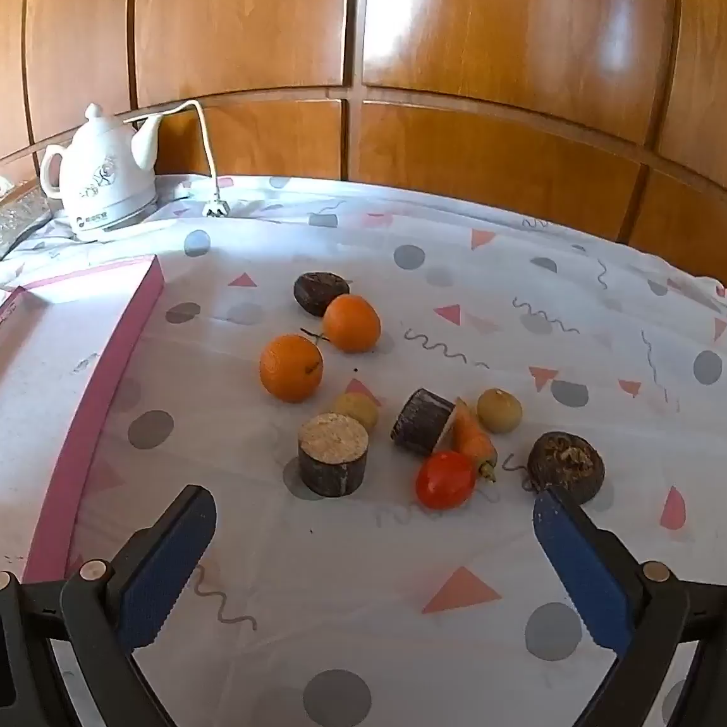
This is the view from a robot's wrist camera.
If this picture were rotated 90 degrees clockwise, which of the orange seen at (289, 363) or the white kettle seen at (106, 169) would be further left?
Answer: The orange.
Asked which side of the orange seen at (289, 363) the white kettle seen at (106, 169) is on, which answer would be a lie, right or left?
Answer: Right.
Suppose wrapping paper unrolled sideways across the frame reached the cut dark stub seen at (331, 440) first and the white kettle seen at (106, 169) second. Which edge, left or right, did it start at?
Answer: Right.
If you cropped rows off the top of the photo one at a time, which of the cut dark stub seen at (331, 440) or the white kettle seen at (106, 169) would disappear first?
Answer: The white kettle.
